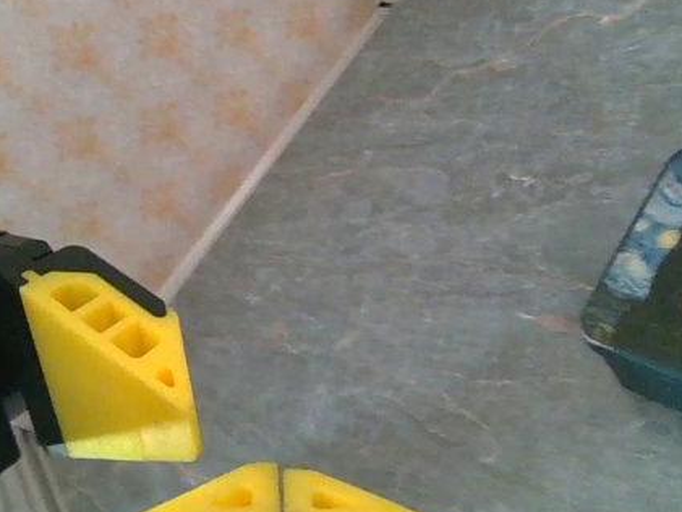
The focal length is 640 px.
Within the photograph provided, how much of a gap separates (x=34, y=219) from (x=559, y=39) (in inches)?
21.79

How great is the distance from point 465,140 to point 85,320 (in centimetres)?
46.1

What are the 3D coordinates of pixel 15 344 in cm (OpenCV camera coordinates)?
(-9.3, 2.5, 17.4)

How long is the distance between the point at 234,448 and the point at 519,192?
1.033 feet

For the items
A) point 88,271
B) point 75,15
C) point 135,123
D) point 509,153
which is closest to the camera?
point 88,271

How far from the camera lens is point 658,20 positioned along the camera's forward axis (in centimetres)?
52.2

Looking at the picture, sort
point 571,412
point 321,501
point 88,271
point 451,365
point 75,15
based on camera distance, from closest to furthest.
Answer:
point 321,501 → point 88,271 → point 571,412 → point 451,365 → point 75,15

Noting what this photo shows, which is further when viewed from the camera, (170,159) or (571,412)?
(170,159)

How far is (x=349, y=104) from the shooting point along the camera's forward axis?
0.69 metres

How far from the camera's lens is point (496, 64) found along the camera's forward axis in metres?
0.60

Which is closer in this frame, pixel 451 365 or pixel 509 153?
pixel 451 365

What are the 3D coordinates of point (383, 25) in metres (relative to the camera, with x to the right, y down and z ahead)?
(0.047, -0.264, 0.731)

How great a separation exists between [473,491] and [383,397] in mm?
99

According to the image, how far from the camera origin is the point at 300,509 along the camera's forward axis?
0.249ft

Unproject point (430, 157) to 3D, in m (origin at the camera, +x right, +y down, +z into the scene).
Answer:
(0.080, -0.089, 0.583)

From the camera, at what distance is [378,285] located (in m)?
0.54

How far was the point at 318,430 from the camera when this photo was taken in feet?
1.63

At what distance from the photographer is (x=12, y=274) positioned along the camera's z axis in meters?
0.17

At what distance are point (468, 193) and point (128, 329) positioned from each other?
41.4 centimetres

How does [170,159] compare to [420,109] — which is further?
[170,159]

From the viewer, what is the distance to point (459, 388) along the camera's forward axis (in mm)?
451

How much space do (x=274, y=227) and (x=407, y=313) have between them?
0.671 ft

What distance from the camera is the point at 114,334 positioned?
157mm
